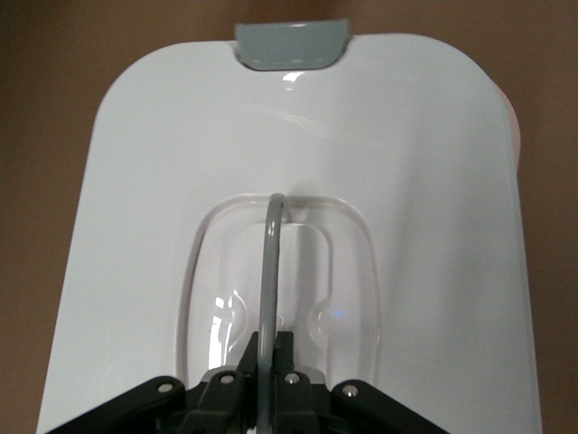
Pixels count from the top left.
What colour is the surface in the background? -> Brown
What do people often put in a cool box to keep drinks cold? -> Ice or ice packs
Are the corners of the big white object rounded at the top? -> Yes, its top corners are rounded.
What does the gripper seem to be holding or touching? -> A thin grey bar
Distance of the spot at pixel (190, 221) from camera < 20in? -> Yep
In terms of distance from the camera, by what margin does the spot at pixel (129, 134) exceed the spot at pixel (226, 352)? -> 1.3in
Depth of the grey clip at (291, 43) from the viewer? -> 9.0in
